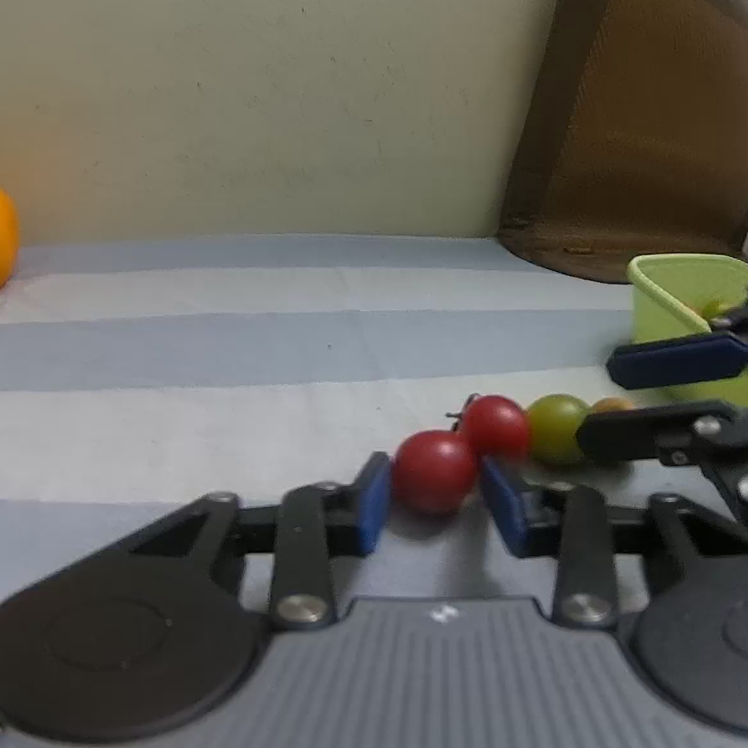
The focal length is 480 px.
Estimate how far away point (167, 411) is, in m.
0.171
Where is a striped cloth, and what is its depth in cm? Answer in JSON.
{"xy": [125, 382], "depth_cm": 17.7}
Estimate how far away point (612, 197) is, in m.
0.415
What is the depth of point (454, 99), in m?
0.328
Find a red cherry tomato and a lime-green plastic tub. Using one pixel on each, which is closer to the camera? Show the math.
Red cherry tomato: pixel (437, 463), depth ≈ 14.6 cm
Lime-green plastic tub: pixel (684, 274), depth ≈ 29.5 cm
Depths: 14.6 < 29.5
Closer: red cherry tomato
